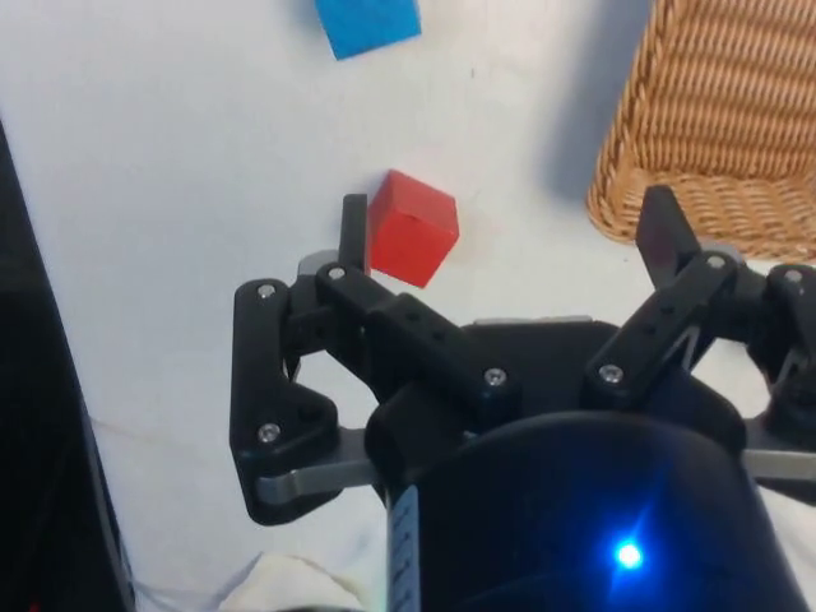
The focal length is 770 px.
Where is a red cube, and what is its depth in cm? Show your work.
Location: (411, 230)
Endpoints: (388, 274), (429, 187)
Size in the image = sqrt((429 - 388)**2 + (274 - 187)**2) = 96 px
True size ~ 6.6 cm
Distance from the camera = focal length * true size / size in the image = 770 * 6.6 / 96 = 52.9 cm
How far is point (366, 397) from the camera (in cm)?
65.9
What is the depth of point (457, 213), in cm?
54.6
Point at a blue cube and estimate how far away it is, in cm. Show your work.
Location: (367, 22)
Endpoints: (324, 29), (420, 29)
Size in the image = 420 - 324 = 96 px
True size ~ 5.0 cm
Distance from the camera = focal length * true size / size in the image = 770 * 5.0 / 96 = 40.1 cm
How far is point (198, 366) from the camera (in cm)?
63.3
